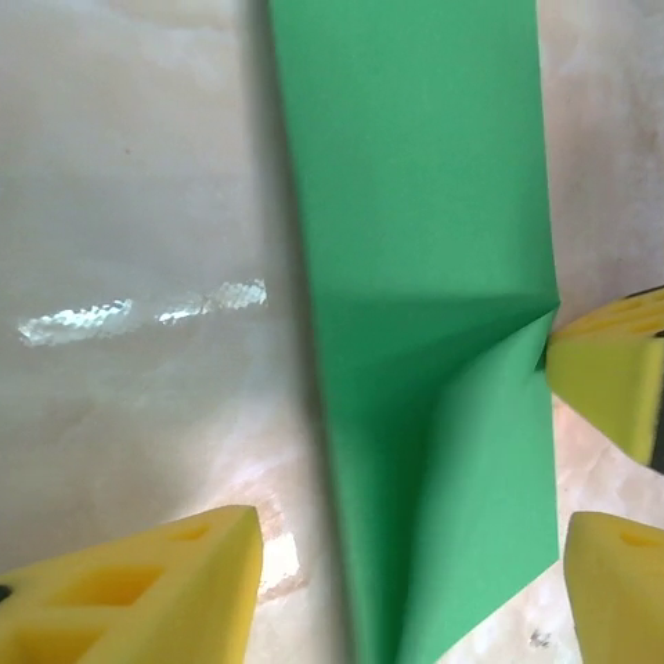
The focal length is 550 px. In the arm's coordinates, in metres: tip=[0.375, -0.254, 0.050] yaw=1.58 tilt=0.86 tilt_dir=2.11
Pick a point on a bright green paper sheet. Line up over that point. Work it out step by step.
Bright green paper sheet: pixel (414, 100)
Spot straight below the gripper: (303, 487)
Error right in the picture ~ 0.030 m
Error up in the picture ~ 0.089 m
Picture right, in the arm's axes = (cos(yaw), sin(yaw)) = (cos(1.58), sin(1.58)) = (-0.009, 1.000)
Picture up, in the arm's axes = (-sin(yaw), cos(yaw)) = (-1.000, -0.009)
Move = error right * picture right + error up * picture up = 0.030 * (-0.009, 1.000) + 0.089 * (-1.000, -0.009) = (-0.089, 0.029) m
New position = tip + move = (0.375, -0.254) + (-0.089, 0.029) = (0.286, -0.225) m
Length of the move = sqrt((-0.089)**2 + 0.029**2) = 0.094 m
Lined up already (within 0.02 m)? 0.094 >= 0.02, so no
